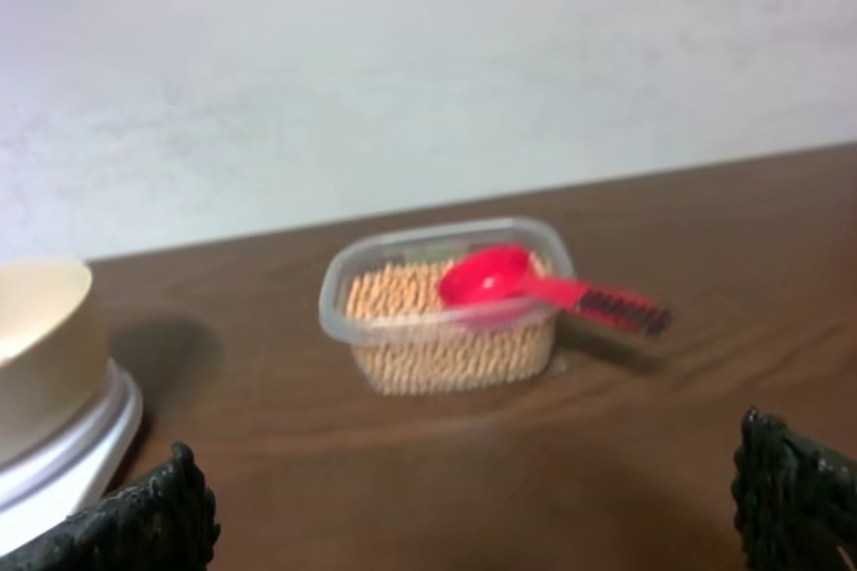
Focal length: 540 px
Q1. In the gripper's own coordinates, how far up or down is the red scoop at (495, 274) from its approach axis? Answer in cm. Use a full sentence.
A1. In the gripper's own frame, the vertical correction needed to align with the red scoop at (495, 274) is 5.7 cm down.

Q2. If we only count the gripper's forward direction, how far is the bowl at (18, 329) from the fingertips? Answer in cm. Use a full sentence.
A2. Counting only the direction the gripper points, the bowl at (18, 329) is ahead of the jaw tips by 25.4 cm.

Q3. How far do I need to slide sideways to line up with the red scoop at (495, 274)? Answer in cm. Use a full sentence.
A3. The TCP must translate sideways to align with the red scoop at (495, 274), by 2.4 cm right.

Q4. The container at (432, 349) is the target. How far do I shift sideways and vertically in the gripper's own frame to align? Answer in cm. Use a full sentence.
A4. Aligning the claw with the container at (432, 349) in the gripper frame takes 1.5 cm left and 9.1 cm down.

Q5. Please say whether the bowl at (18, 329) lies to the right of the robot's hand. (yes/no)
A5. No

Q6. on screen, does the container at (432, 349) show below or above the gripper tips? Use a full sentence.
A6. The container at (432, 349) appears above the gripper tips in the shot.

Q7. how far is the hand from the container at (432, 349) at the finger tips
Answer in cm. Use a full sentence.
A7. The separation between the fingertips and the container at (432, 349) measures 22.6 cm.

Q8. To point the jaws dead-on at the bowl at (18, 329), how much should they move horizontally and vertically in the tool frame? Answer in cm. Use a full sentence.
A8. The sideways and vertical offset from the gripper's axis to the bowl at (18, 329) is 30.8 cm left and 10.5 cm down.

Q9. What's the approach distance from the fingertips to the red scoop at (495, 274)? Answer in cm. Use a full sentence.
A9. To be level with the red scoop at (495, 274), the gripper must still advance 23.9 cm.

